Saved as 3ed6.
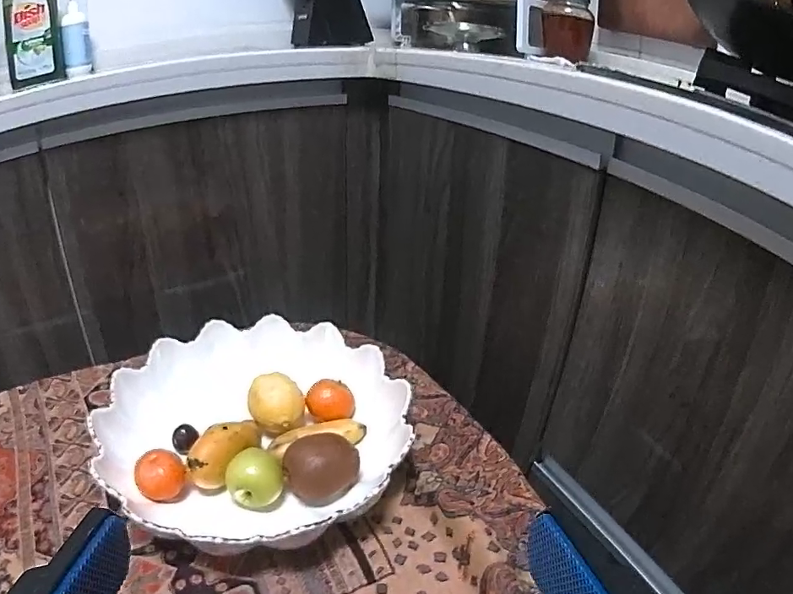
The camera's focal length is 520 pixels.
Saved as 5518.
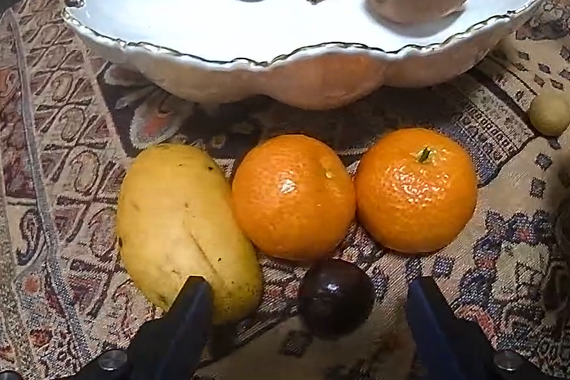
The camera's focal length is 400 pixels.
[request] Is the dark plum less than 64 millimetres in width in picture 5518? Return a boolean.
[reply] True
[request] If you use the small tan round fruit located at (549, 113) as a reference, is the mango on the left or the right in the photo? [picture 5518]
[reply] left
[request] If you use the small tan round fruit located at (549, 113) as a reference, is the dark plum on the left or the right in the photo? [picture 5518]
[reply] left
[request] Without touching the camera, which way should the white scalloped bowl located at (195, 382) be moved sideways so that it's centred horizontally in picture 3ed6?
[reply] right
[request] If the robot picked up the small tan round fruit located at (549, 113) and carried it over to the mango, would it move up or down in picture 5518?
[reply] down
